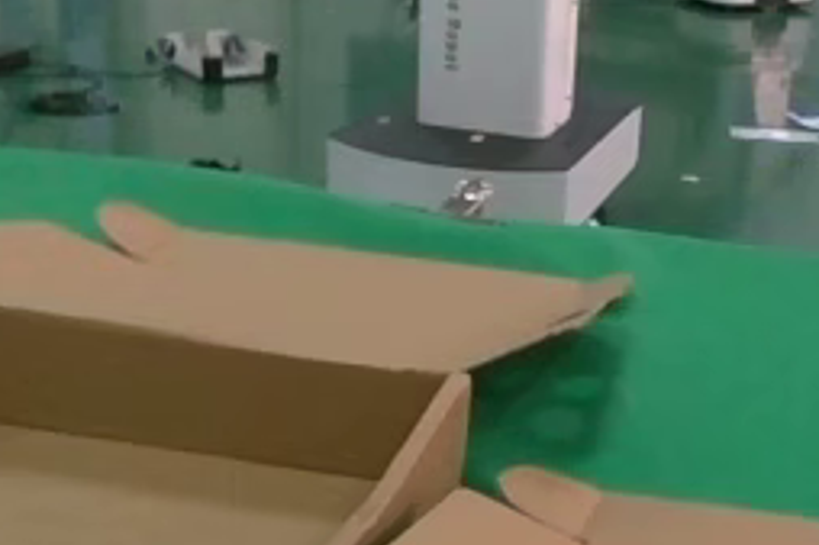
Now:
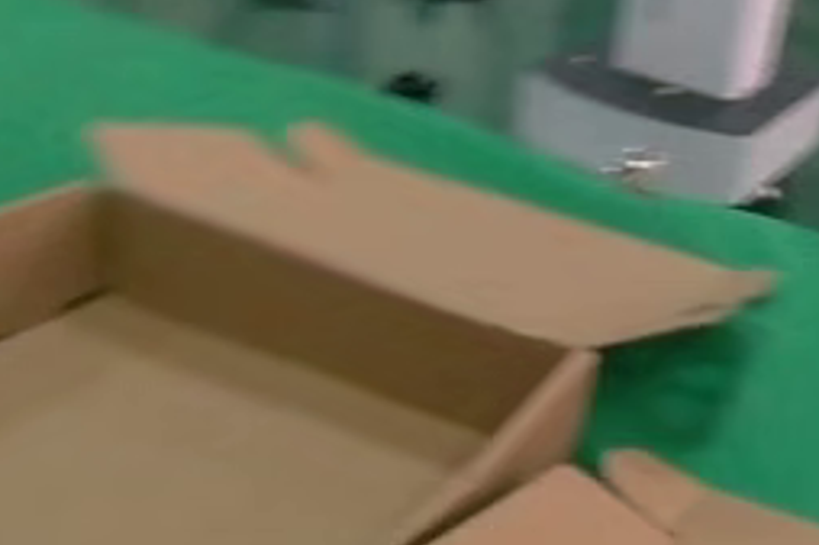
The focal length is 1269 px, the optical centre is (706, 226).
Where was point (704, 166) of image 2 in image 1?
[529, 204]
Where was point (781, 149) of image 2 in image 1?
[601, 179]
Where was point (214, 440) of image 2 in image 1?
[76, 537]
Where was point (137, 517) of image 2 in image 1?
out of view
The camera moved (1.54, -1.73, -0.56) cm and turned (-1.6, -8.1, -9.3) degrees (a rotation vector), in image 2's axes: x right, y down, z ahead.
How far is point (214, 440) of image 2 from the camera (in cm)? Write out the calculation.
Same point in image 1: (76, 537)
Lens distortion: small
Corrected for the turn = (76, 537) rotated by (1.6, 8.1, 9.3) degrees = (253, 398)
Disparity in y = 398 − 440 = -42 px
Pixels from centre = 398 − 226 = 172 px
Depth = (focal length × move down − pixels from centre × move ahead) / disparity = (1269 × (-1.73) − 172 × (-0.56)) / (-42) = (-2195.37 − (-96.32)) / (-42) = -2099.05 / (-42) = 50.0 cm
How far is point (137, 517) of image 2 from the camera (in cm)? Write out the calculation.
Same point in image 1: out of view, so can't triangulate
Depth ≈ 44.2 cm
